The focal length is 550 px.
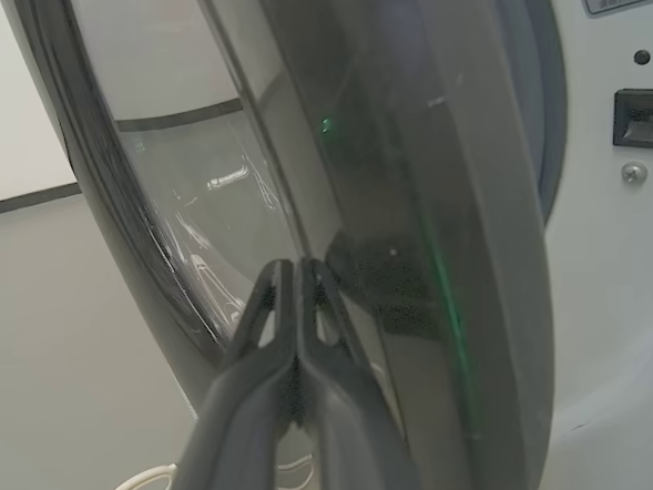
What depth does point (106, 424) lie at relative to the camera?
2.540ft

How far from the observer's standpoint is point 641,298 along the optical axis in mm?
231

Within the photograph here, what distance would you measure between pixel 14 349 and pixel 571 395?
0.963 m

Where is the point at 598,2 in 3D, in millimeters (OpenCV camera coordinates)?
(93, -83, 184)

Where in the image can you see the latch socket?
(649, 119)

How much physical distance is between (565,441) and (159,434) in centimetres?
59.5

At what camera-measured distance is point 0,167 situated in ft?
4.763

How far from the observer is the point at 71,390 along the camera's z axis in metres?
0.841

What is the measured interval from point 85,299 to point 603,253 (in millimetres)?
1005

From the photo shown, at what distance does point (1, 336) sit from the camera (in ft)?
3.258

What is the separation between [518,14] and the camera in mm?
203

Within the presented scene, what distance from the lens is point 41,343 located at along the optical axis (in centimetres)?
95.4

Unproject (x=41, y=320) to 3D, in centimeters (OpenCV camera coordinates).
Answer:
(-54.6, 14.7, 101.2)

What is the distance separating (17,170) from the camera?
1465 millimetres

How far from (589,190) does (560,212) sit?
17 mm
